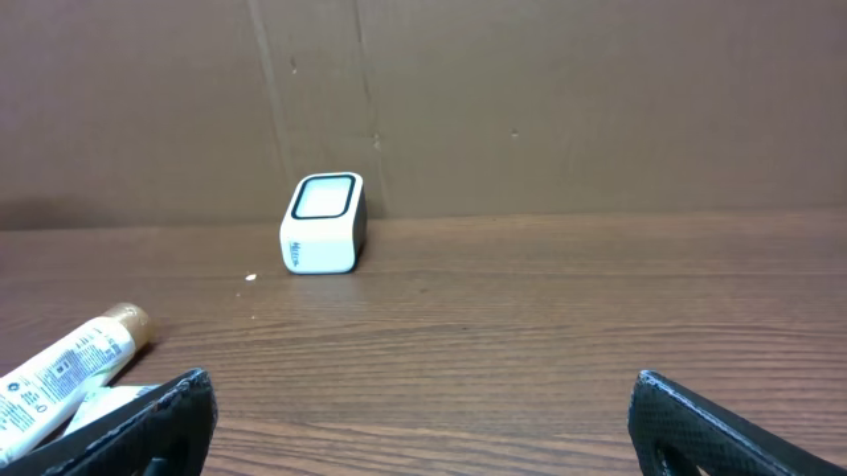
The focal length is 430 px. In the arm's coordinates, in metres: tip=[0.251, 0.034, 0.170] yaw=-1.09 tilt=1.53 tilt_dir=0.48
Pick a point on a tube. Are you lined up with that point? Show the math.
Tube: pixel (45, 388)
Where the gripper would land if it went straight down: below the image
Offset right in the image: about -0.304 m
Offset up in the image: about 0.170 m
Image right, in the arm's axes = (cos(yaw), sin(yaw)) = (cos(-1.09), sin(-1.09)) = (0.462, -0.887)
Image up, in the arm's axes = (-sin(yaw), cos(yaw)) = (0.887, 0.462)
Move = offset right * image right + offset up * image up = -0.304 * (0.462, -0.887) + 0.170 * (0.887, 0.462) = (0.010, 0.348) m
Goal = tip + move = (0.251, 0.034) + (0.010, 0.348) = (0.261, 0.382) m
Length of the move = sqrt(0.010^2 + 0.348^2) = 0.348 m
Lined up (within 0.02 m)? 0.348 >= 0.02, so no
